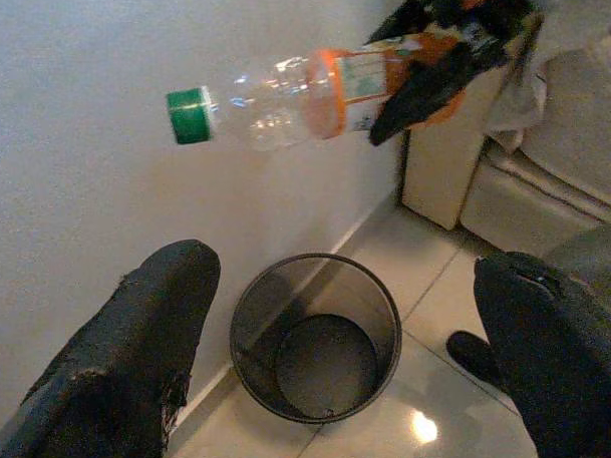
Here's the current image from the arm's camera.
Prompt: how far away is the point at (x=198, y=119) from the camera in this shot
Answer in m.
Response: 0.239 meters from the camera.

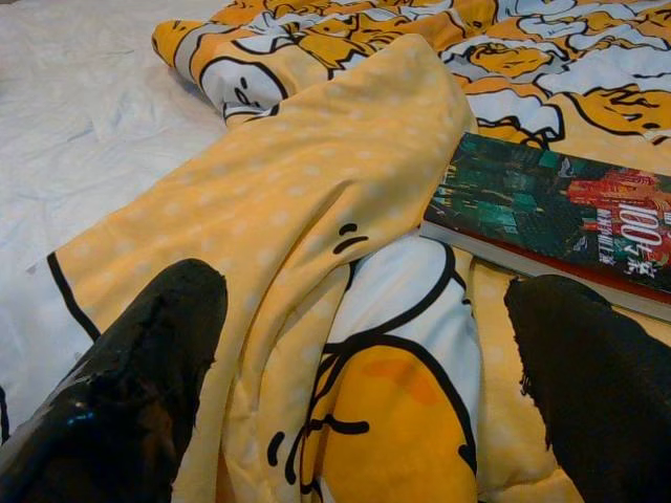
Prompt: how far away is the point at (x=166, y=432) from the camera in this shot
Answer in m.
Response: 0.066 meters from the camera.

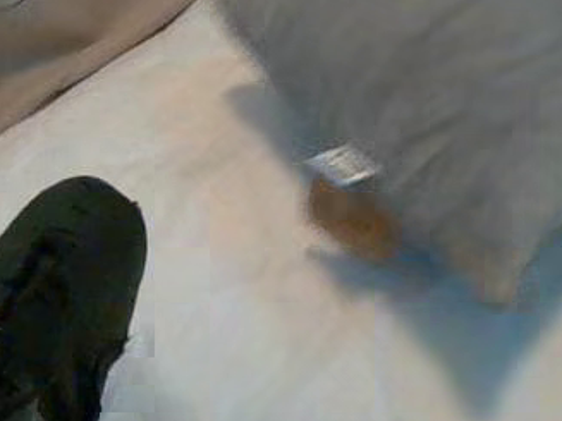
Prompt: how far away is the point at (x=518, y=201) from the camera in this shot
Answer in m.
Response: 0.259 meters from the camera.

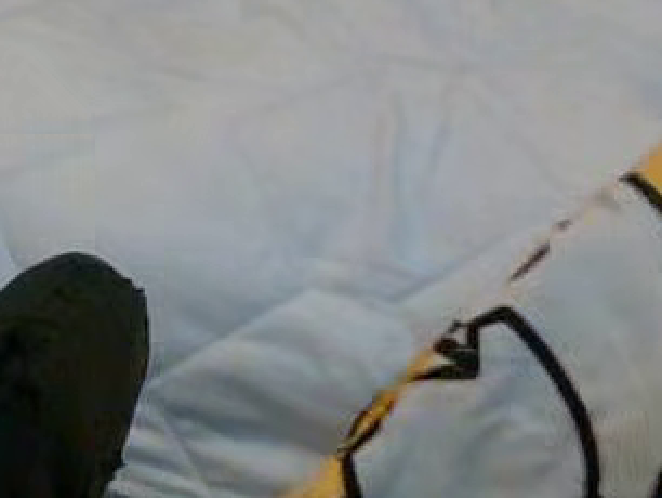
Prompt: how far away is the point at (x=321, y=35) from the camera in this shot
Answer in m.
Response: 0.445 meters from the camera.

